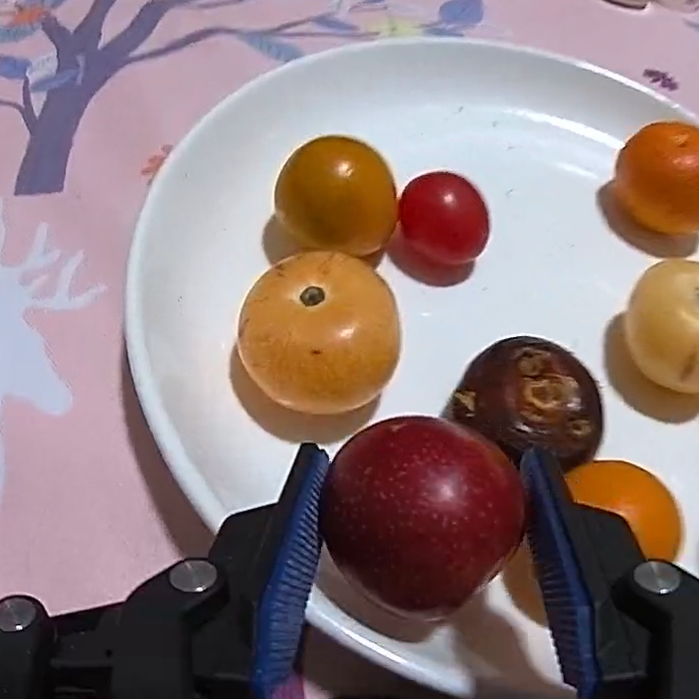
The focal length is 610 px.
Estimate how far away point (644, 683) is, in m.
0.063
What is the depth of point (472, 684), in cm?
10.1
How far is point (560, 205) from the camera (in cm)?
23.8
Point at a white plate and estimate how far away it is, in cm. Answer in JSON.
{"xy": [534, 124], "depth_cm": 26.3}
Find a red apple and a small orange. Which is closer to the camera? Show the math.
Red apple: pixel (424, 506), depth ~ 9.5 cm
Small orange: pixel (672, 174), depth ~ 21.2 cm
Compare the depths: 9.5 < 21.2
Answer: red apple
